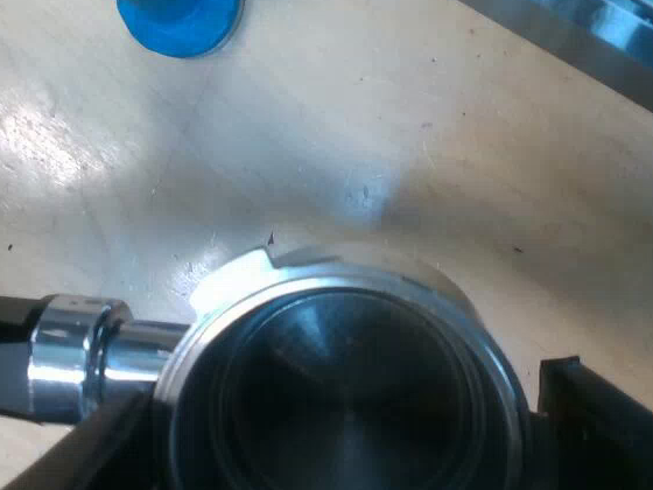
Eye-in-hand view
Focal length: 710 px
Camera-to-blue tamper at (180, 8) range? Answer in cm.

About 27.5 cm from the camera.

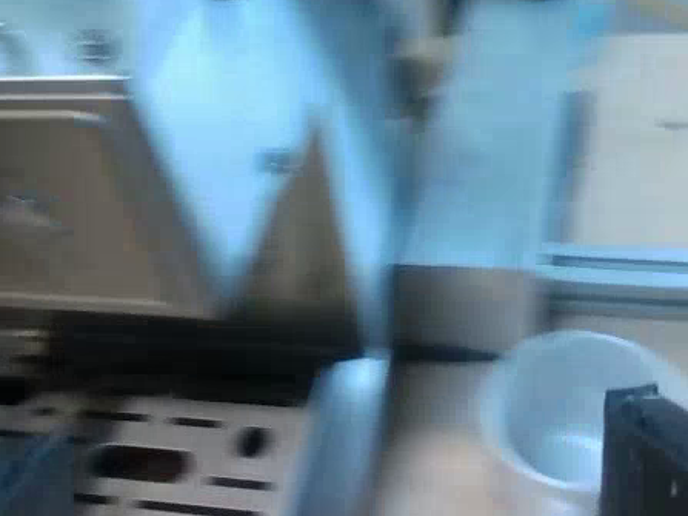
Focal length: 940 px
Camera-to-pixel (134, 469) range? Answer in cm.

About 47.5 cm from the camera.

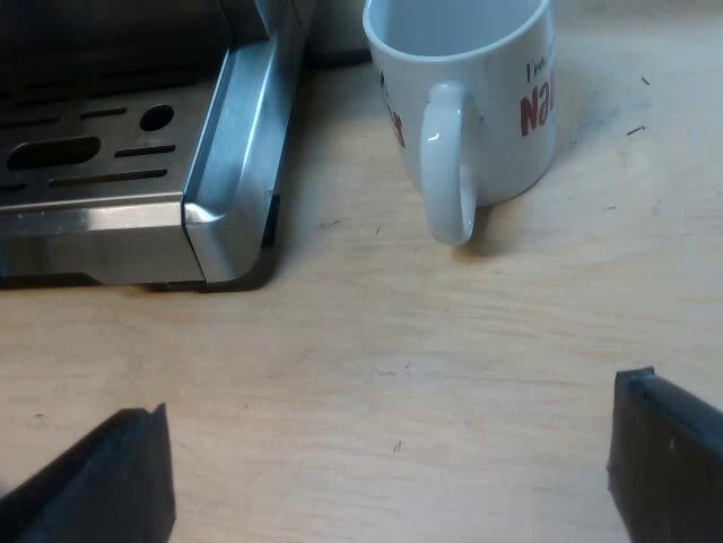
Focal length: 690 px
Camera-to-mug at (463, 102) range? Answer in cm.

About 28.4 cm from the camera.

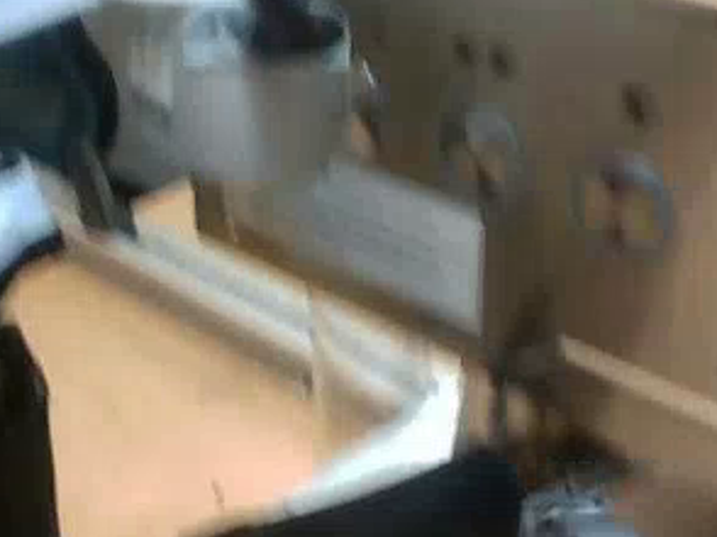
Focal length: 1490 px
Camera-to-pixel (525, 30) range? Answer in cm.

About 25.3 cm from the camera.

